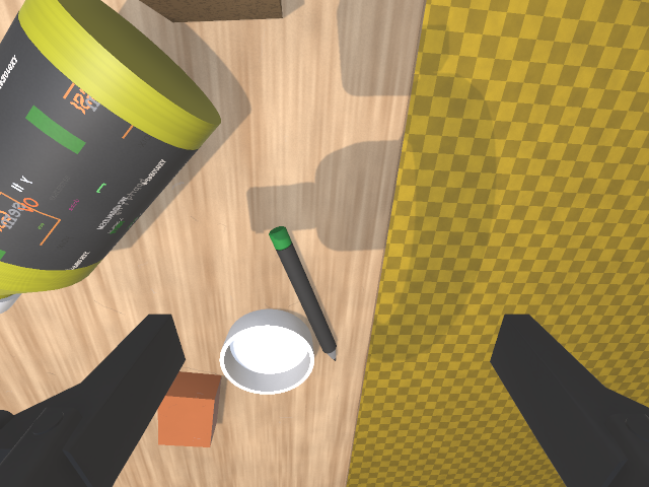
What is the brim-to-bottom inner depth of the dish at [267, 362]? 1.6 cm
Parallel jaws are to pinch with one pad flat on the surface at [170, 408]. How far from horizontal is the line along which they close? 90 degrees
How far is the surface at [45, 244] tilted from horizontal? 35 degrees
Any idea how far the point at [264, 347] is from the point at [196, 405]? 6.5 cm
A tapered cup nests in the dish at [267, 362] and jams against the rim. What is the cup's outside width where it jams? 6.2 cm
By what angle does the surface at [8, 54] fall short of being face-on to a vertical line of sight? 36 degrees
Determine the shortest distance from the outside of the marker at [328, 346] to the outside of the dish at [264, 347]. 0.4 cm
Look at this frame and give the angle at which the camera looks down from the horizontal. 65 degrees
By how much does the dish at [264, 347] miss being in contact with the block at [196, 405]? 1.9 cm
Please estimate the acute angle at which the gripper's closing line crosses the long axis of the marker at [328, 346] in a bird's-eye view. 72 degrees
